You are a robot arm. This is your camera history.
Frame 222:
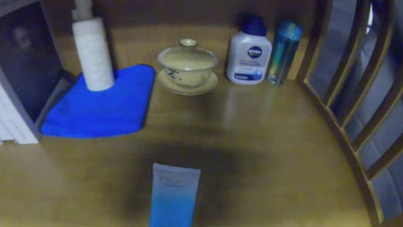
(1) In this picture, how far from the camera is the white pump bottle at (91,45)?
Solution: 0.275 m
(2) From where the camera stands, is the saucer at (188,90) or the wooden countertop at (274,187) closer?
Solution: The wooden countertop
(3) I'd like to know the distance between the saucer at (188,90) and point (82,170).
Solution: 0.184 m
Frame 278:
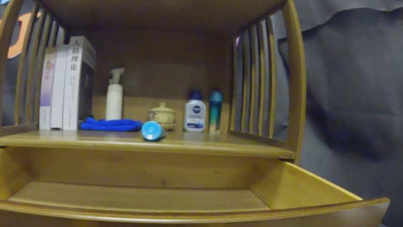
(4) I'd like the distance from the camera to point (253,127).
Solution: 0.570 m
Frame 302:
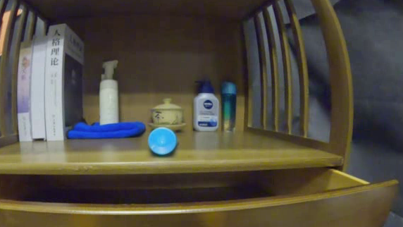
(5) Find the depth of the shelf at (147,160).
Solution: 0.224 m
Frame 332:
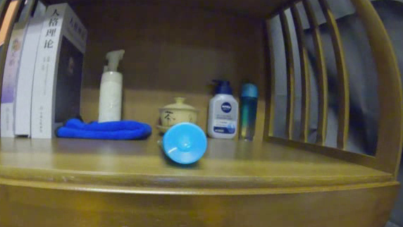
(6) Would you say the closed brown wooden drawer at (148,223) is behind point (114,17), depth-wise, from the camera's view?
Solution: No
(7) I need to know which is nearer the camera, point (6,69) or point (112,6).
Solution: Point (6,69)
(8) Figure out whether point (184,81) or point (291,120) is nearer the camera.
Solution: Point (291,120)
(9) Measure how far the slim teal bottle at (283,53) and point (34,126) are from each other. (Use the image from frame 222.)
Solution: 0.392 m
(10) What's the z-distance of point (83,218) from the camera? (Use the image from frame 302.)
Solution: 0.109 m
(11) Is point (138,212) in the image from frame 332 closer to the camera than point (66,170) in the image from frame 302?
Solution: Yes
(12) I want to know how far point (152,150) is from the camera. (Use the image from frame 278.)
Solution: 0.325 m
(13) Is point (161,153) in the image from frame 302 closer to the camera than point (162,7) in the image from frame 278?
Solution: Yes
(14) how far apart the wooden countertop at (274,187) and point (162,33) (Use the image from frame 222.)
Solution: 0.284 m
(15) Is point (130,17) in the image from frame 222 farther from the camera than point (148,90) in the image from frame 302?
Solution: No
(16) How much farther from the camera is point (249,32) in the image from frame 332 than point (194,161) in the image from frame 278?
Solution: 0.164 m
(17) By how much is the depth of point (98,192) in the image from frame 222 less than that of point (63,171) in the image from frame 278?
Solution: 0.171 m
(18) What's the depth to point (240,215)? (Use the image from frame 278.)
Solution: 0.135 m
